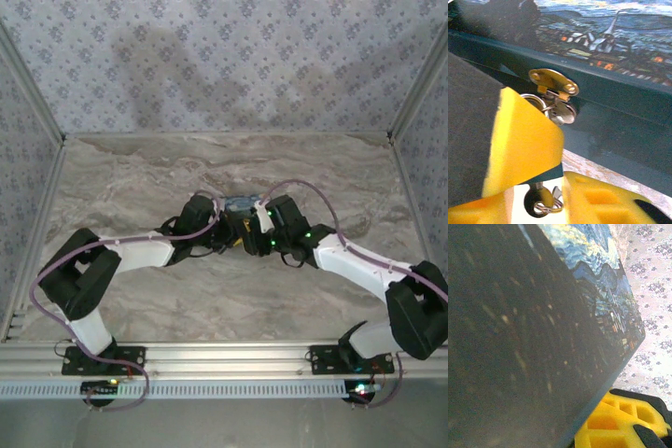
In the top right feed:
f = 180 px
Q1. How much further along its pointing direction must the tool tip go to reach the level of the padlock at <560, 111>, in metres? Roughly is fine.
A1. 0.02

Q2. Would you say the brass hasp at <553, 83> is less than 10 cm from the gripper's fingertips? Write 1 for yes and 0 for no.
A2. 1

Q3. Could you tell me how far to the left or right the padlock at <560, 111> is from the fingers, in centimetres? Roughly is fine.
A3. 1 right

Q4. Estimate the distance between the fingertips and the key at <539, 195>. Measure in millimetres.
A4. 8

